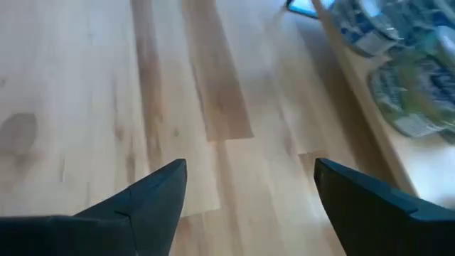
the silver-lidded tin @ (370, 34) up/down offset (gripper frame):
0.064 m up
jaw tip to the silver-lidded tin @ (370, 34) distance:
0.213 m
